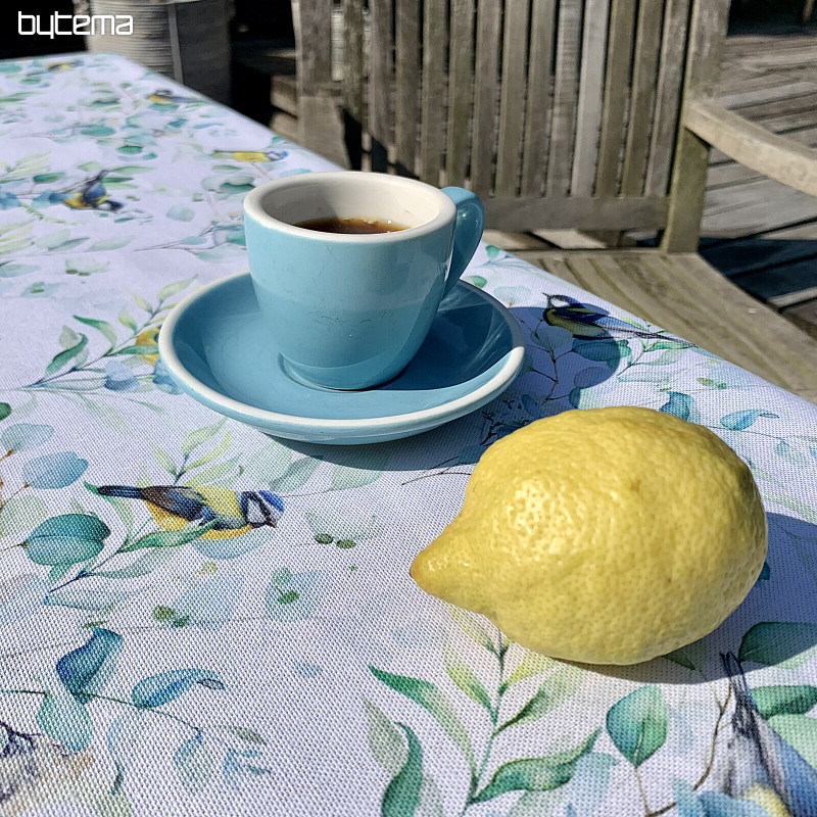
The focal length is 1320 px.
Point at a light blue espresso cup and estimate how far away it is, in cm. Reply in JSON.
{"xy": [354, 273], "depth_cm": 40.3}
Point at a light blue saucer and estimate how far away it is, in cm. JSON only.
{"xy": [333, 417], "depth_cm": 41.3}
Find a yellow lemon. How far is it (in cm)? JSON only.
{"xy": [602, 535], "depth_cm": 32.5}
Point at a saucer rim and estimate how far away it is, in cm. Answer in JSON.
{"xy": [335, 423], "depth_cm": 38.8}
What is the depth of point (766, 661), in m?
0.346
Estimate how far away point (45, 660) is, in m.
0.343
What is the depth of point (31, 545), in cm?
37.6
